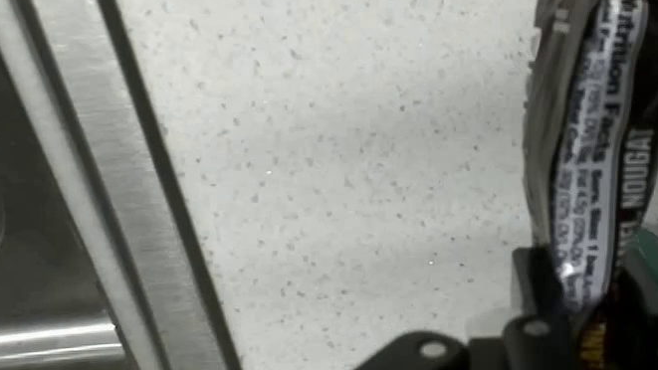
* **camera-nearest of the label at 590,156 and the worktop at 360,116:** the label
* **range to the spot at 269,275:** 32 cm
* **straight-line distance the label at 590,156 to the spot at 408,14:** 15 cm
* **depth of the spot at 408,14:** 26 cm
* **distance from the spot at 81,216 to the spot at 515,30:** 19 cm
